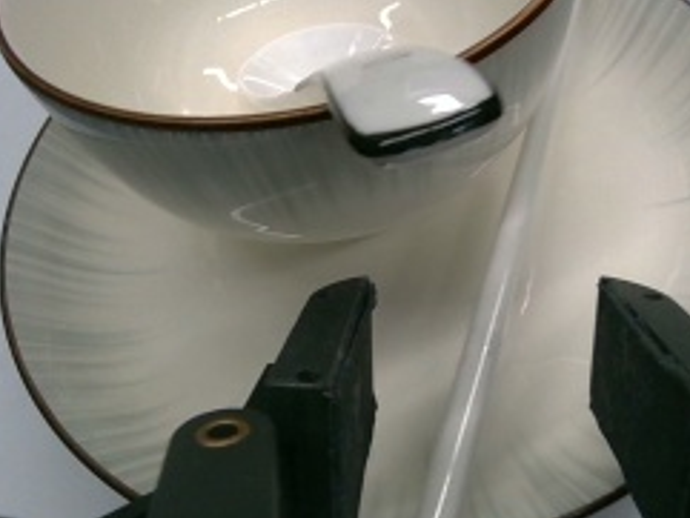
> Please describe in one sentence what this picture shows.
The picture shows a cream bowl with a brown rim resting on a matching plate, with a shiny utensil-like object over the bowl's edge, a pale translucent rod lying across the plate, and dark gripper jaws in the foreground.
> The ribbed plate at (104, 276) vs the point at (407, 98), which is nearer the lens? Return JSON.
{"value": "point at (407, 98)"}
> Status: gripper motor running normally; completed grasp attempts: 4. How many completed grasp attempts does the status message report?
4 grasp attempts
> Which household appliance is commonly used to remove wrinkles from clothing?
An iron
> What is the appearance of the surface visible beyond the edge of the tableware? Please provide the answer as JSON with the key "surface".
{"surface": "plain, pale bluish-grey"}
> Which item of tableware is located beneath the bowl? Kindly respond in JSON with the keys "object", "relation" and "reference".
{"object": "plate", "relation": "under", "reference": "bowl"}
